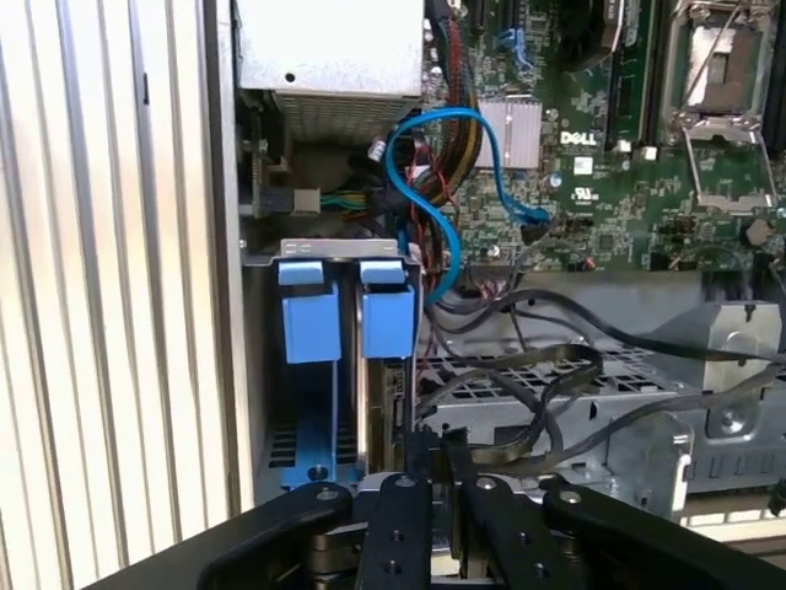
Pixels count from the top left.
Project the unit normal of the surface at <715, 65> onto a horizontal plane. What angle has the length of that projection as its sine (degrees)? 3
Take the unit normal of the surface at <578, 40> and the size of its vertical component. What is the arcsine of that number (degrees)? 2
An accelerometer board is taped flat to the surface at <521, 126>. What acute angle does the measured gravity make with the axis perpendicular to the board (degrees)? 2
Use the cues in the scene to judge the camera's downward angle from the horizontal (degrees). 77
